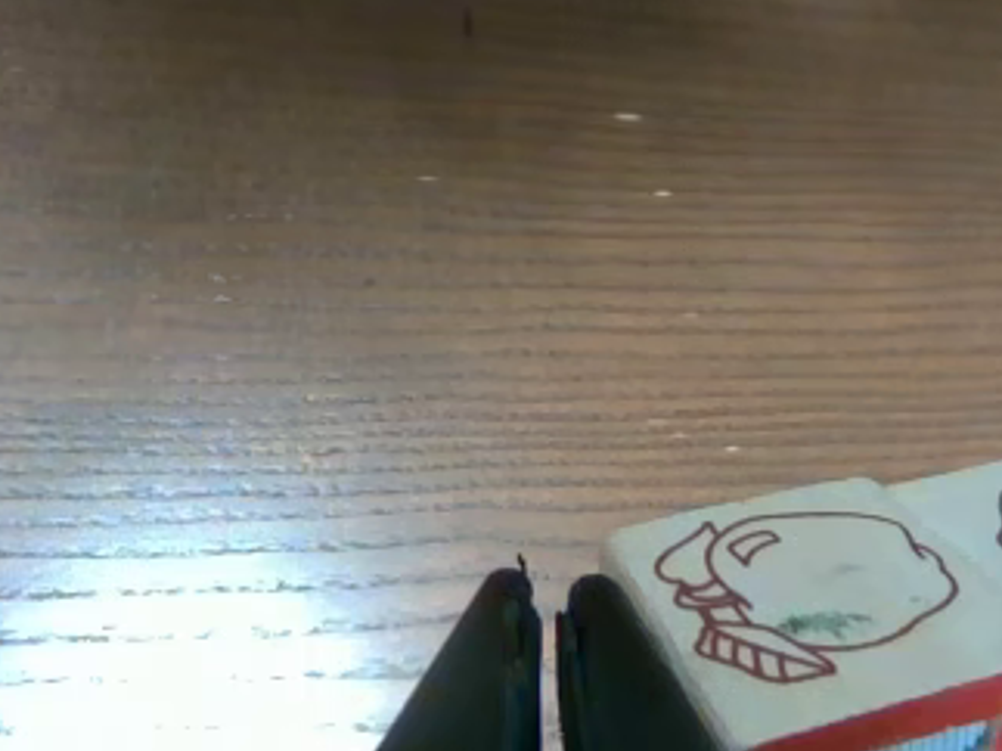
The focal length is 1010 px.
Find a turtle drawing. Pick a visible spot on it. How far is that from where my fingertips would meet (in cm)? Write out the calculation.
Where the fingertips would meet: at (544, 626), depth ≈ 9.5 cm
Turtle drawing: at (808, 588), depth ≈ 8.4 cm
Forward = object depth - fingertip depth = 8.4 - 9.5 = -1.1 cm
Right of the fingertips ≈ 2.2 cm
Down from the fingertips ≈ -0.7 cm
Straight-line distance = √(forward² + right² + down²) = √((-1.1)² + 2.2² + (-0.7)²) = 2.6 cm
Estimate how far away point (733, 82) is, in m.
0.217
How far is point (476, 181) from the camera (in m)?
0.200
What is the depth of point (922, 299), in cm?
23.6
